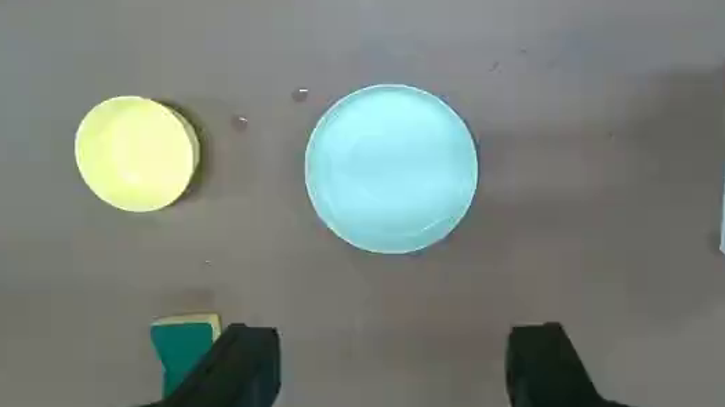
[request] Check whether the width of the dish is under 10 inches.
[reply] yes
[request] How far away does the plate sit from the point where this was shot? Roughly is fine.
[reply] 23 inches.
